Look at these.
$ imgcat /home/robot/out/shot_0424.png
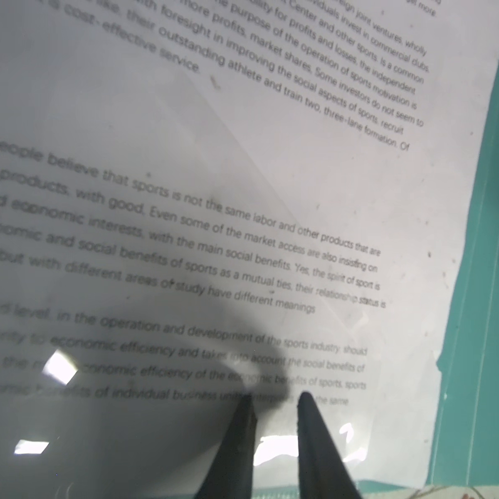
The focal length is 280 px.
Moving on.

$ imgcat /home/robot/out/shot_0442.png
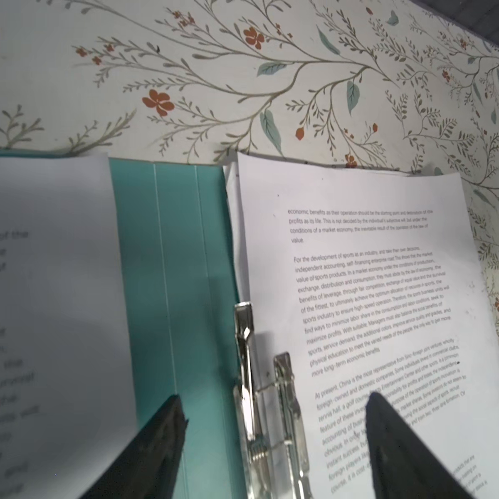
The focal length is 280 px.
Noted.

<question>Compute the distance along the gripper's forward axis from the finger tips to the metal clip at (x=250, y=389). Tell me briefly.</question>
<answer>3.1 cm forward.</answer>
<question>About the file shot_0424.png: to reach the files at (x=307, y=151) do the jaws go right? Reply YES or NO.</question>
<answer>YES</answer>
